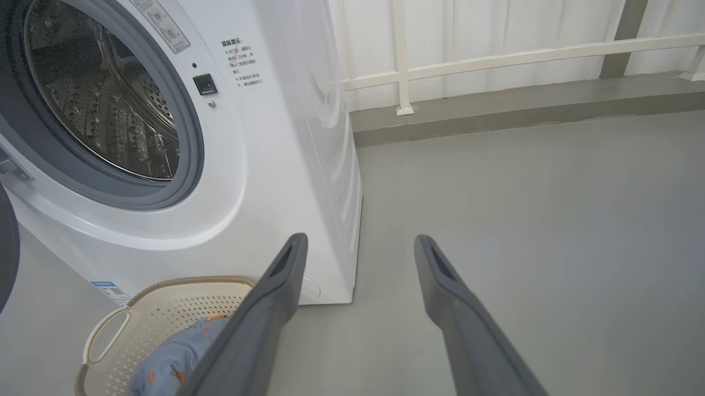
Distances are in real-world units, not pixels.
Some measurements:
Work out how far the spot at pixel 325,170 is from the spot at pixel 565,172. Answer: 71.1 centimeters
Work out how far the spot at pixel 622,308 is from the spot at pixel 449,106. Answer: 86.9 centimeters
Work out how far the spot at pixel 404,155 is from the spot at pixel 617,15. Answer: 83.3 centimeters
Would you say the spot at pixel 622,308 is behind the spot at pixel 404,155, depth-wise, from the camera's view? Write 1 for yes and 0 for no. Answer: 0
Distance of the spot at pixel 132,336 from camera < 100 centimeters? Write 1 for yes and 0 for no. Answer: 1
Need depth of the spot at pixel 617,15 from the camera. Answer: 84.4 centimeters
